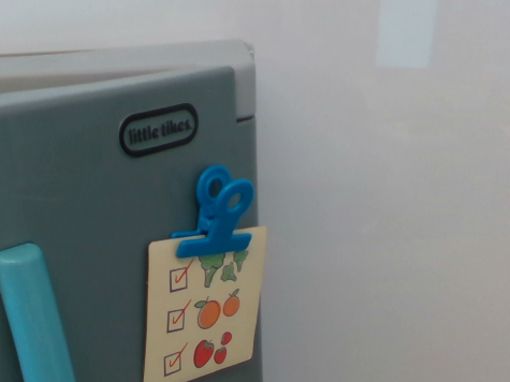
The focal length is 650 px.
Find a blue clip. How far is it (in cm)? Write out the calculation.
Position in the image: (222, 221)
Edges: (202, 256), (239, 179)
Span in pixels = √((239 - 202)² + (256 - 179)²) = 85 px
True span ≈ 4.1 cm
Distance from the camera = focal length × true span / span in pixels = 650 × 4.1 / 85 = 31.4 cm
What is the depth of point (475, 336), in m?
0.601
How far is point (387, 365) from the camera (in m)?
0.612
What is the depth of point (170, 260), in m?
0.297
